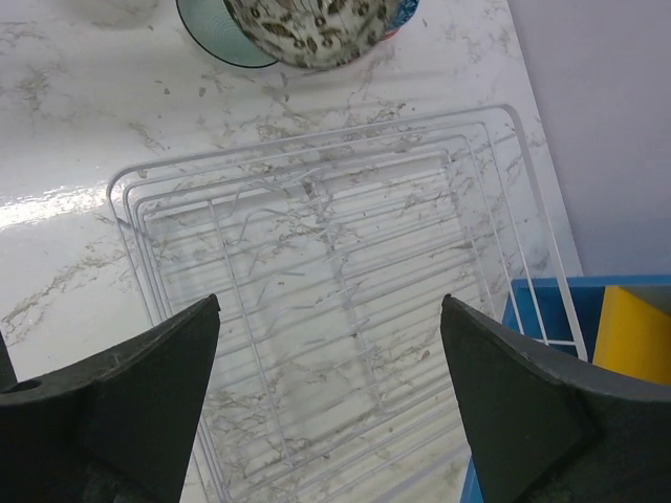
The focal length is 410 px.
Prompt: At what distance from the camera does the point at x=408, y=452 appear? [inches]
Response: 18.5 in

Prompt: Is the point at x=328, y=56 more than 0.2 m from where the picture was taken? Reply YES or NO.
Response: YES

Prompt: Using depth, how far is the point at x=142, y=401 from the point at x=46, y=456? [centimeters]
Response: 3.0 cm

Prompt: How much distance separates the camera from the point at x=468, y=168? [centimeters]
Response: 54.8 cm

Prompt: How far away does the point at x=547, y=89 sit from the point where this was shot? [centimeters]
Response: 60.1 cm

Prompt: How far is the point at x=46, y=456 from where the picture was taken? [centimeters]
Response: 6.1 cm

